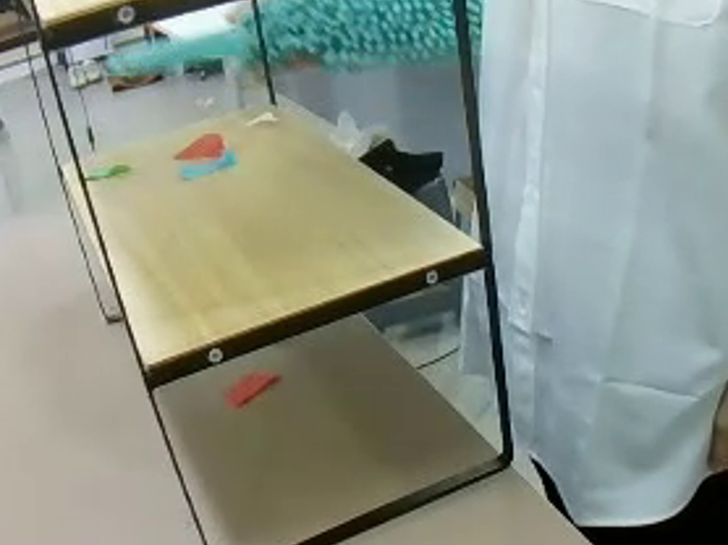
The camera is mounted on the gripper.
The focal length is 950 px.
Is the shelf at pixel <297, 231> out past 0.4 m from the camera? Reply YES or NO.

YES

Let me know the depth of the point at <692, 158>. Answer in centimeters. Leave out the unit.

61.7

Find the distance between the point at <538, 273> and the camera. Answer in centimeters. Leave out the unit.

73.4

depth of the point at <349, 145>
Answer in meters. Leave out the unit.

2.367

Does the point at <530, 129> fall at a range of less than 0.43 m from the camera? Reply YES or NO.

NO

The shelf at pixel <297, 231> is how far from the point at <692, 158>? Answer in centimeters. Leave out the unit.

27.2

